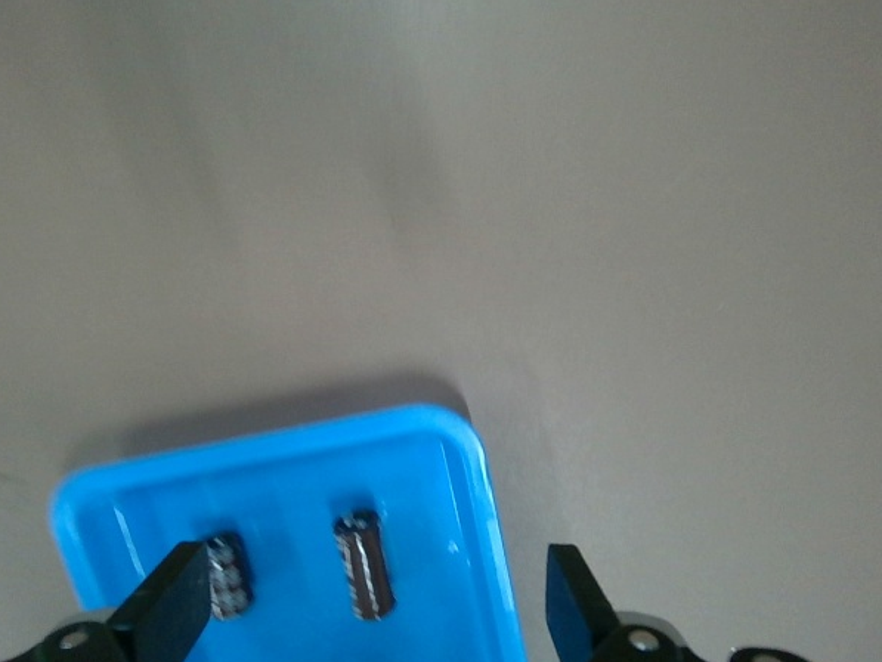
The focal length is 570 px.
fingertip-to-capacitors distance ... 22.1 cm
